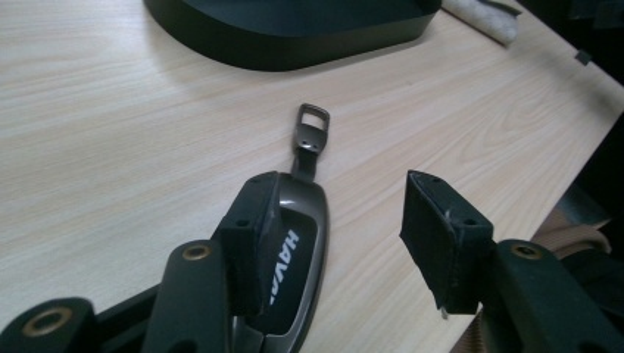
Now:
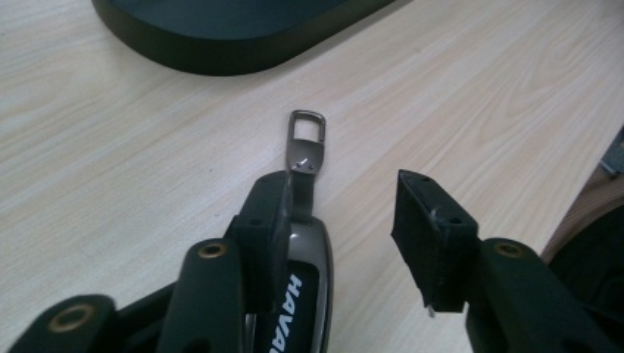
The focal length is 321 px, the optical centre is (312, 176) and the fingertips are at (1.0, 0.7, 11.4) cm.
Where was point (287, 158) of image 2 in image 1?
[294, 138]
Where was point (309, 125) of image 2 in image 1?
[315, 119]
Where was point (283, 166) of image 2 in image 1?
[289, 145]
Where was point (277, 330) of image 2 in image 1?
[273, 279]
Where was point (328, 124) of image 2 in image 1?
[332, 121]
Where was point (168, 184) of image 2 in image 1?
[183, 140]
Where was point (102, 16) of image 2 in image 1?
[149, 4]
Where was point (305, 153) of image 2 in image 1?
[311, 135]
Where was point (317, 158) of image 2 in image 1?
[320, 141]
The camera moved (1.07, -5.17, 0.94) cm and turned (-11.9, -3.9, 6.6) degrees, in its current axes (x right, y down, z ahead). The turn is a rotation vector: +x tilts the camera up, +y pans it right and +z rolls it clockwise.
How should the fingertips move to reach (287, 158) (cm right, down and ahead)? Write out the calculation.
Same point in image 1: (294, 138)
Lens distortion: small
Without the rotation = (294, 138) rotated by (11.9, 3.9, -6.6) degrees = (307, 69)
Disparity in y = 69 − 158 = -89 px
Pixels from centre = 69 − 176 = -107 px
Depth = (focal length × move down − pixels from centre × move ahead) / disparity = (321 × (-5.17) − (-107) × 0.94) / (-89) = (-1659.57 − (-100.58)) / (-89) = -1558.99 / (-89) = 17.5 cm
Right of the camera = (x − centre x) × depth / focal length = (287 − 312) × 17.5 / 321 = -1.4 cm
Down from the camera = (y − centre y) × depth / focal length = (158 − 176) × 17.5 / 321 = -1.0 cm
From the fingertips = (right, down, depth) − fingertips = (-1.4, -1.0, 17.5) − (1.0, 0.7, 11.4) = (-2.4, -1.7, 6.1) cm
Between the fingers? no
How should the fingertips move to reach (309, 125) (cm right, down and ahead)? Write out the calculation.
Same point in image 1: (315, 119)
Lens distortion: small
Without the rotation = (315, 119) rotated by (11.9, 3.9, -6.6) degrees = (327, 45)
Disparity in y = 45 − 125 = -80 px
Pixels from centre = 45 − 176 = -131 px
Depth = (focal length × move down − pixels from centre × move ahead) / disparity = (321 × (-5.17) − (-131) × 0.94) / (-80) = (-1659.57 − (-123.14)) / (-80) = -1536.43 / (-80) = 19.2 cm
Right of the camera = (x − centre x) × depth / focal length = (309 − 312) × 19.2 / 321 = -0.2 cm
Down from the camera = (y − centre y) × depth / focal length = (125 − 176) × 19.2 / 321 = -3.1 cm
From the fingertips = (right, down, depth) − fingertips = (-0.2, -3.1, 19.2) − (1.0, 0.7, 11.4) = (-1.2, -3.8, 7.8) cm
Between the fingers? no
